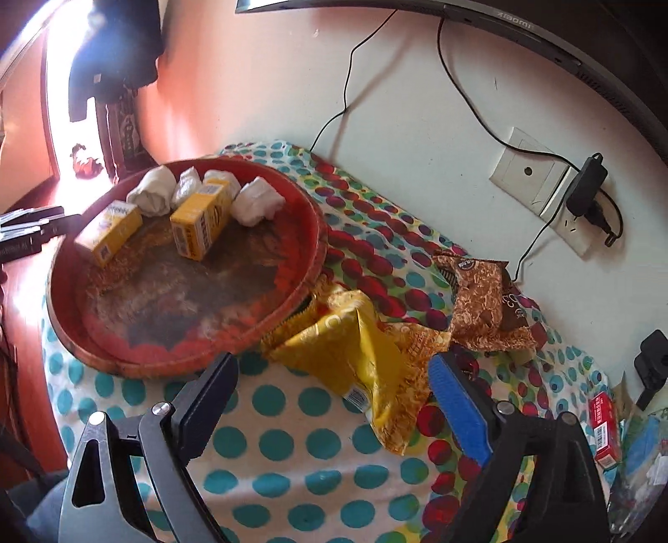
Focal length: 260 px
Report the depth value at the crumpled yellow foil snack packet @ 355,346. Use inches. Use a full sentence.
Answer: The camera is separated from the crumpled yellow foil snack packet @ 355,346 by 5.9 inches.
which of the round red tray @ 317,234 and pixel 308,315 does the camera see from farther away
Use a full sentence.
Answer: Of the round red tray @ 317,234 and pixel 308,315, the one sitting further away is the round red tray @ 317,234.
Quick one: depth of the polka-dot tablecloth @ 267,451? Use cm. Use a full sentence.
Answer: The camera sees the polka-dot tablecloth @ 267,451 at a depth of 14.7 centimeters.
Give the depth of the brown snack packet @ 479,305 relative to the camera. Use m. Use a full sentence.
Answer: Relative to the camera, the brown snack packet @ 479,305 sits at a depth of 0.204 meters.
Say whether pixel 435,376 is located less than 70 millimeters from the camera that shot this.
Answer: No.
